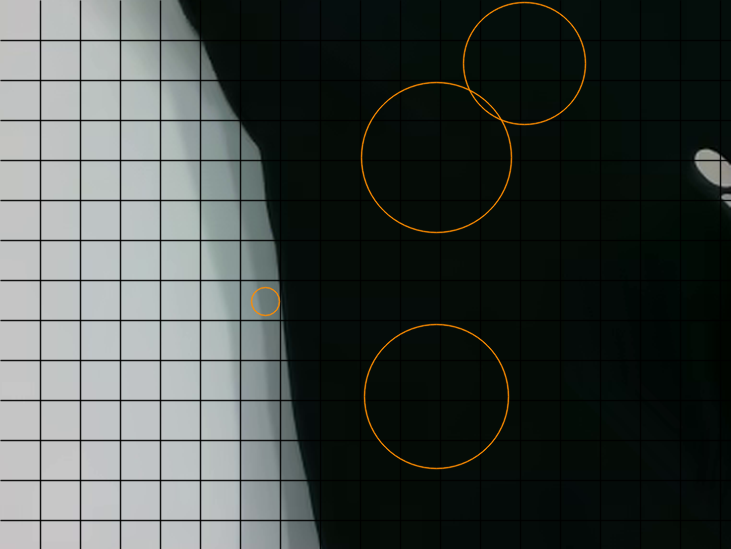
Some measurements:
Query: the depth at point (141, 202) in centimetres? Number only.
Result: 23.3
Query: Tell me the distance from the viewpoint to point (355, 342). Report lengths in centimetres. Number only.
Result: 24.3
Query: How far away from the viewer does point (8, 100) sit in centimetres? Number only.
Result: 22.7
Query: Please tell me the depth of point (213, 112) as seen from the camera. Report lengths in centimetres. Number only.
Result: 25.0
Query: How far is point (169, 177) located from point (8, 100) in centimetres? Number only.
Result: 3.3
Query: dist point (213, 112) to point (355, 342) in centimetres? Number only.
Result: 5.8
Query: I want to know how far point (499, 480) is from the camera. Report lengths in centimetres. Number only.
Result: 24.9
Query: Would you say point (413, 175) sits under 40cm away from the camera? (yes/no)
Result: Yes.
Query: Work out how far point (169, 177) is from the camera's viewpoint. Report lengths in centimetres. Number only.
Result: 23.8
